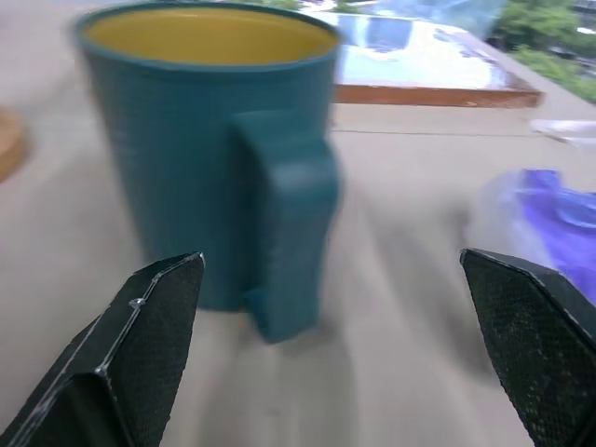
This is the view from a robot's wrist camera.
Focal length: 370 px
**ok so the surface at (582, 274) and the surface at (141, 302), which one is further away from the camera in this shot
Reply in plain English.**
The surface at (582, 274) is deeper.

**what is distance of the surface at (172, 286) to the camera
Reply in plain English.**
Roughly 7.9 centimeters.

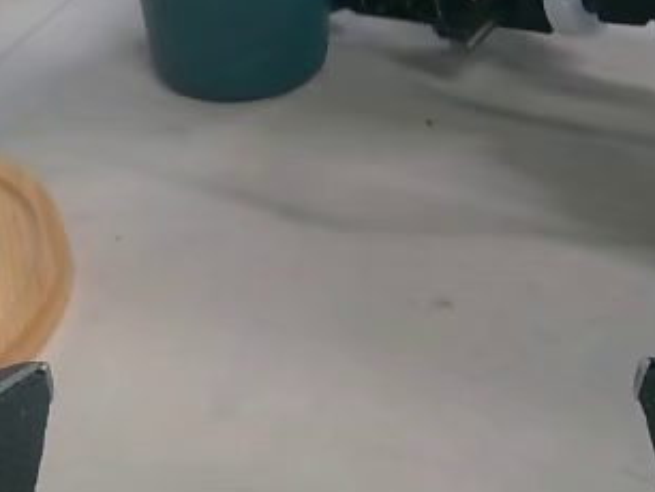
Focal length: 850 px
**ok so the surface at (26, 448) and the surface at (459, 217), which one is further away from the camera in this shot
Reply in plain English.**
The surface at (459, 217) is deeper.

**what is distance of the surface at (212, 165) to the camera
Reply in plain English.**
Roughly 30.2 centimeters.

